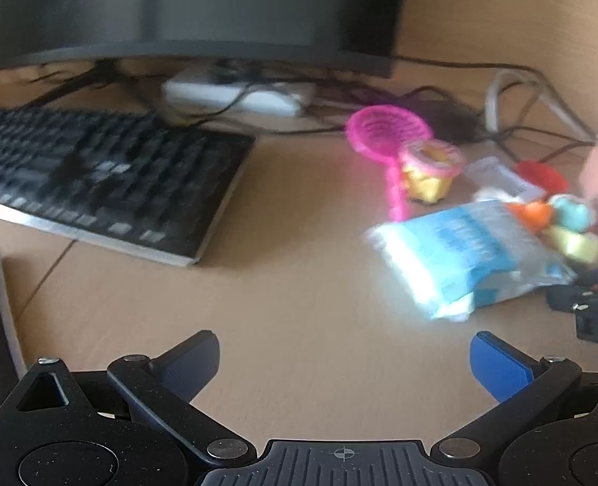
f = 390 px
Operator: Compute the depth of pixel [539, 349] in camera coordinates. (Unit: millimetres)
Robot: About 215 mm.
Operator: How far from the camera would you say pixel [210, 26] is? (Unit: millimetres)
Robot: About 319 mm.
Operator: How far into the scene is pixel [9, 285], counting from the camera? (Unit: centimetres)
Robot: About 23 cm.
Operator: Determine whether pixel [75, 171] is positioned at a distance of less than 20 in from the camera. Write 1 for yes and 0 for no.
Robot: 1
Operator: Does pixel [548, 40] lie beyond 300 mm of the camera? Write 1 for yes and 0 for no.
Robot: 1
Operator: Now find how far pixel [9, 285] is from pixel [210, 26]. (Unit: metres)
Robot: About 0.28 m.
